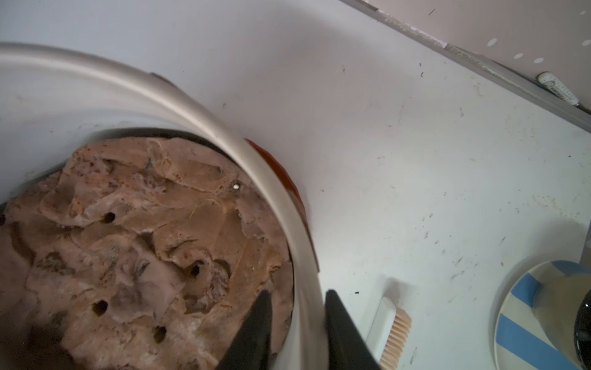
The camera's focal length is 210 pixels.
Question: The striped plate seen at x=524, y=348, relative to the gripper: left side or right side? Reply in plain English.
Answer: With respect to the fingers, the striped plate seen at x=524, y=348 is located on the right.

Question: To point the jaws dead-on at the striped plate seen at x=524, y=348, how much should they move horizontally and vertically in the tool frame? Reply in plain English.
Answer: Aligning the claw with the striped plate seen at x=524, y=348 in the gripper's frame takes 0.31 m right and 0.23 m down.

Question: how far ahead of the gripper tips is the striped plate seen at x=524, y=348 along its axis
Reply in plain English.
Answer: Moving straight along its axis, the tool tip reaches the level of the striped plate seen at x=524, y=348 after 0.10 m.

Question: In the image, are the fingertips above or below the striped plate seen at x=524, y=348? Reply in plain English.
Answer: The fingertips appear above the striped plate seen at x=524, y=348 in the image.

